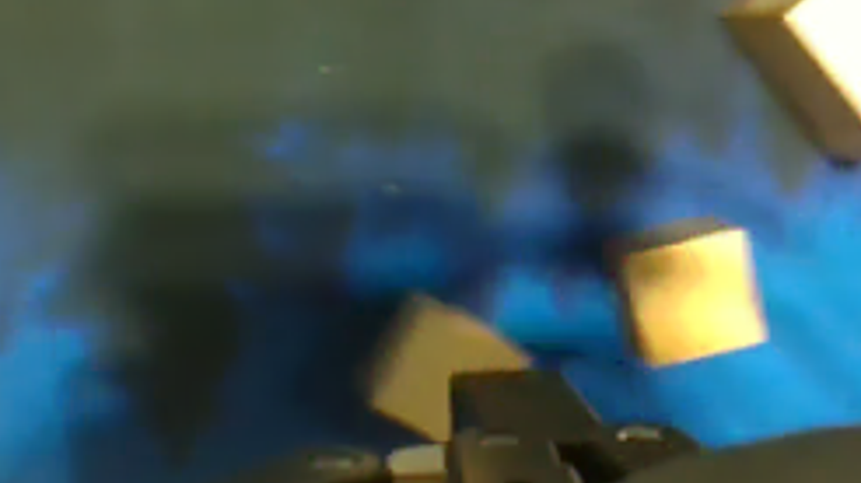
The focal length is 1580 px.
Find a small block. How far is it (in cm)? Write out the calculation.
Position in the image: (439, 344)
Endpoints: (406, 426), (478, 318)
Size in the image = √((478 − 406)² + (426 − 318)²) = 130 px
Physical size ≈ 3.3 cm
Distance from the camera = focal length × physical size / size in the image = 1580 × 3.3 / 130 = 40.1 cm
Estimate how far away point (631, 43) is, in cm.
43.4
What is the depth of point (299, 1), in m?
0.429
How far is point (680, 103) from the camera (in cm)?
43.5
